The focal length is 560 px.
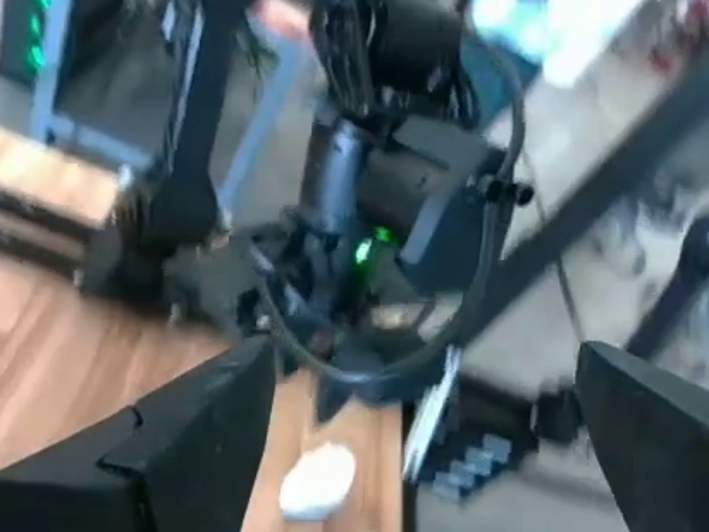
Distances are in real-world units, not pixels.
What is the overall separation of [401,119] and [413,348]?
0.127 m

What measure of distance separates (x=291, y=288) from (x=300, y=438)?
0.364 m

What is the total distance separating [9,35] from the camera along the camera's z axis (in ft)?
6.419

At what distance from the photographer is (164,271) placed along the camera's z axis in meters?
0.632

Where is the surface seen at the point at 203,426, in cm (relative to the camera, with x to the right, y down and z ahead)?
(-2.0, 2.1, 7.4)

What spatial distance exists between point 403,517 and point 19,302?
47.1cm

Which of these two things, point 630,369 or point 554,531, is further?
point 554,531

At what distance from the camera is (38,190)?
0.692 meters

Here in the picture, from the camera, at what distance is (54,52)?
157.1cm

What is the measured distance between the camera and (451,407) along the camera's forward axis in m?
0.760

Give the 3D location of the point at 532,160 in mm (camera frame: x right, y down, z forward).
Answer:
(1310, -770, 4028)

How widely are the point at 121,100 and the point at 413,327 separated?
6.861ft

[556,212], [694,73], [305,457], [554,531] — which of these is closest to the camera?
[694,73]

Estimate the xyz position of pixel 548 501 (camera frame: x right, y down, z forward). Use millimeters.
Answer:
(721, 877, 2018)

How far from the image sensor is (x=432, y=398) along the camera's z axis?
68.1cm

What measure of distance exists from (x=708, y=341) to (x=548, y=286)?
3.850 feet

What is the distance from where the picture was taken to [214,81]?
506 millimetres

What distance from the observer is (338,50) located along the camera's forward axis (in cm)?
29.5

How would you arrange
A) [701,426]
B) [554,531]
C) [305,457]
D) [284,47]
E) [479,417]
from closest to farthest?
[701,426], [305,457], [479,417], [284,47], [554,531]

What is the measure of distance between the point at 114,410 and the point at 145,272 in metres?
0.149

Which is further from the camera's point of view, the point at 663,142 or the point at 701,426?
the point at 663,142

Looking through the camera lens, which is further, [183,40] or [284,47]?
[284,47]

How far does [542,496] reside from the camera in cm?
202.4
